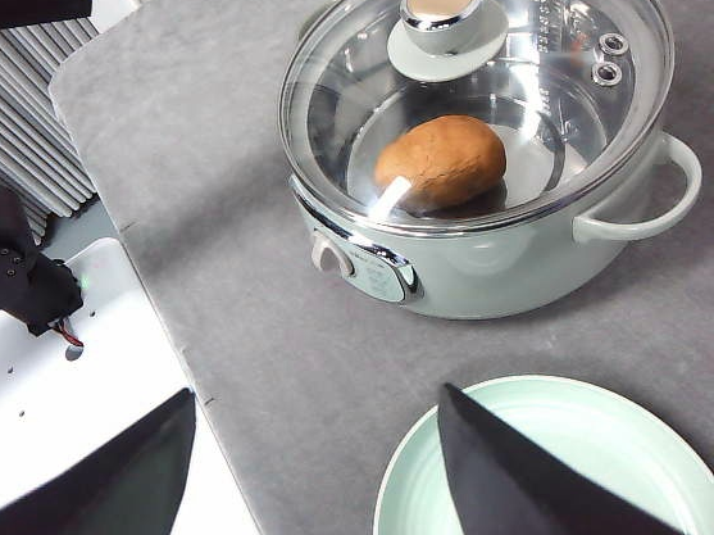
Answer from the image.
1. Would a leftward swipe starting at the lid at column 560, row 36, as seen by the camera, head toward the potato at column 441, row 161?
Yes.
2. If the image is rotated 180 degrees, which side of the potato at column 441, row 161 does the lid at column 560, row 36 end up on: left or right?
Left.
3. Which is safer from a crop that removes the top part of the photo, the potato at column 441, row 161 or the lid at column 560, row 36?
The potato.
